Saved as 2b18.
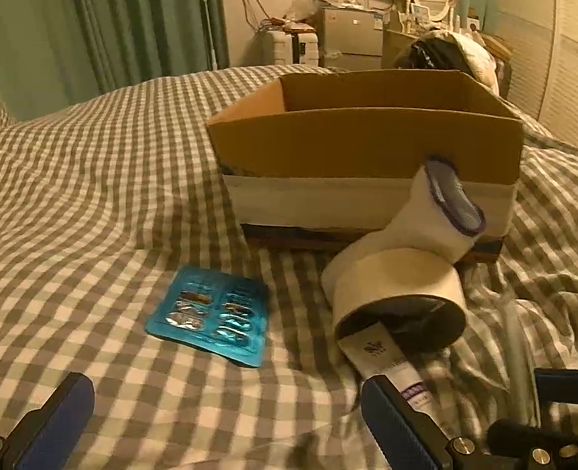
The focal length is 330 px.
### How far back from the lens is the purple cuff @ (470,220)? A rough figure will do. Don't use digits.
Fifteen centimetres

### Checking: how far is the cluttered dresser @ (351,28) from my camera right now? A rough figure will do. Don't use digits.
One hundred seventy centimetres

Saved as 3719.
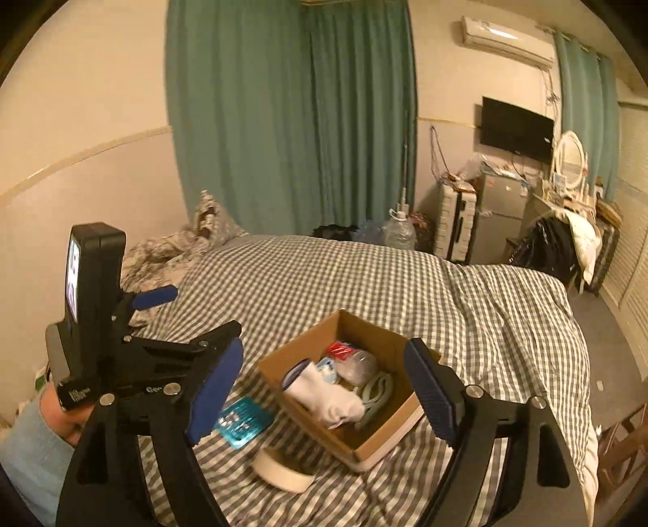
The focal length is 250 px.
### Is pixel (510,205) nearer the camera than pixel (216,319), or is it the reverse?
Pixel (216,319)

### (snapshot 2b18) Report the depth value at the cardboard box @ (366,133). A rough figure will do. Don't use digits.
Nineteen centimetres

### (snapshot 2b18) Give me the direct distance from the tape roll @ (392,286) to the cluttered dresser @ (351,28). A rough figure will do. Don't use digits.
Two hundred five centimetres

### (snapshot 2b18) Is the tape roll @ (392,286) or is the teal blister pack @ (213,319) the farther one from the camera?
The teal blister pack

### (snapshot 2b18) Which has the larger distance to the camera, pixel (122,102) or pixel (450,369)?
Pixel (122,102)

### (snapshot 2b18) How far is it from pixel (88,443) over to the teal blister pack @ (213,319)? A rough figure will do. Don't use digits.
Eleven centimetres

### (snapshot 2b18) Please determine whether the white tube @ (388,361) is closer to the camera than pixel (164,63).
Yes

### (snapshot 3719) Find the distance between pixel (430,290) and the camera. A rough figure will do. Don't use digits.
Sixty-one centimetres

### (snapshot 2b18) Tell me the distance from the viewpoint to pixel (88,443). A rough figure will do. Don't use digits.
Eight centimetres

